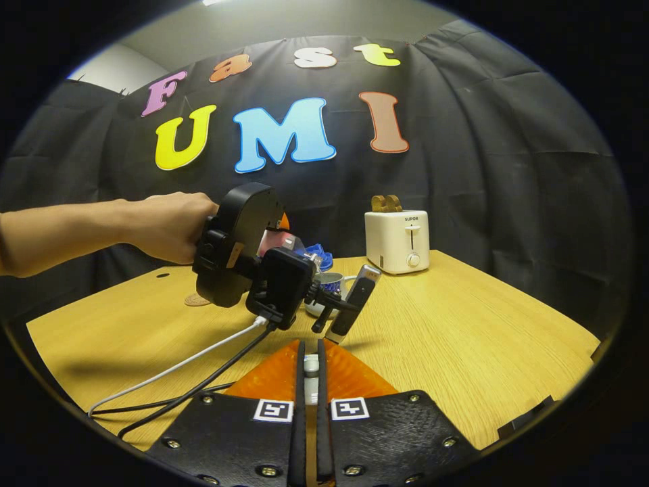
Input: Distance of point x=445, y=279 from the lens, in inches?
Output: 17
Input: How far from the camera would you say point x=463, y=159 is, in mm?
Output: 653
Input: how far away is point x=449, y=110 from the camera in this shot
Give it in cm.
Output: 63
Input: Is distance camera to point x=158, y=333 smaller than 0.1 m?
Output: nope
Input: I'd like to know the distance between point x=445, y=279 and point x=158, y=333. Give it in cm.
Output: 61
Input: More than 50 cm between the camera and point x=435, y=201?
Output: yep
